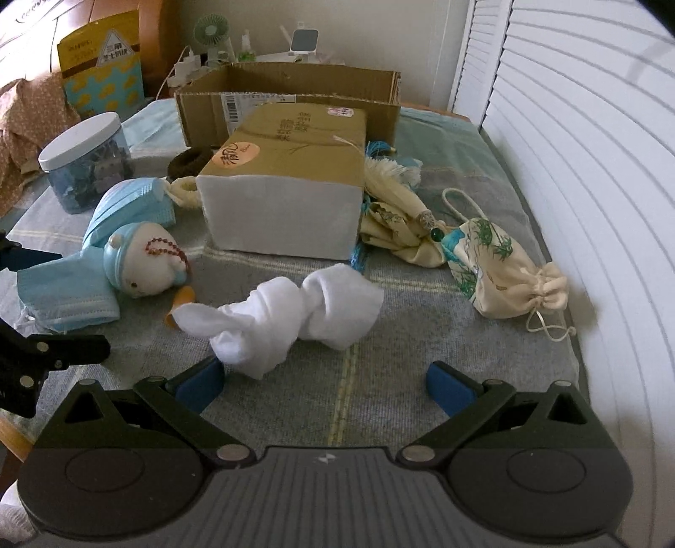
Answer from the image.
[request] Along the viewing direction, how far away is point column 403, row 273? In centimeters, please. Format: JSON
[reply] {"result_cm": 20}
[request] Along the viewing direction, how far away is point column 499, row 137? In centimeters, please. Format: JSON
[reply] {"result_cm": 36}
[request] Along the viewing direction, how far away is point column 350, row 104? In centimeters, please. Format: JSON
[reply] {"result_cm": 24}
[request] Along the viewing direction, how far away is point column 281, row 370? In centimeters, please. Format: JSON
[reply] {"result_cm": 15}
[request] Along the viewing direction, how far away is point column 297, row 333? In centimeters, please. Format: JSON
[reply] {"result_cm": 13}
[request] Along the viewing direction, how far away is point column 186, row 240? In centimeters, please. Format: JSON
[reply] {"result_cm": 21}
